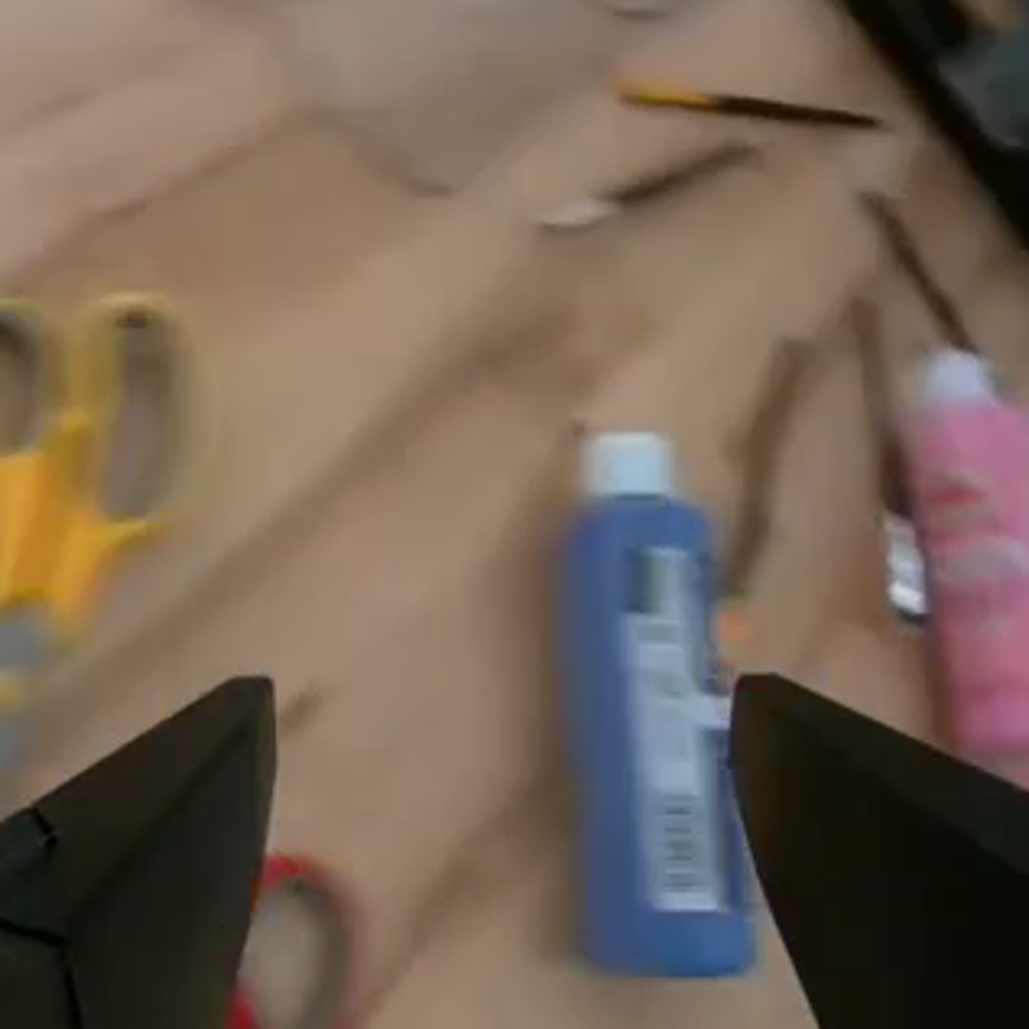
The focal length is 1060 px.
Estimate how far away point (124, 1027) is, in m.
0.07
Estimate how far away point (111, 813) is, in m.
0.07
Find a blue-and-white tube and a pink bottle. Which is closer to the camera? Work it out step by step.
Blue-and-white tube: at (641, 702), depth ≈ 29.9 cm
Pink bottle: at (981, 572), depth ≈ 40.1 cm
Compare the depths: 29.9 < 40.1
Closer: blue-and-white tube
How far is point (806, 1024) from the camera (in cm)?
34.1
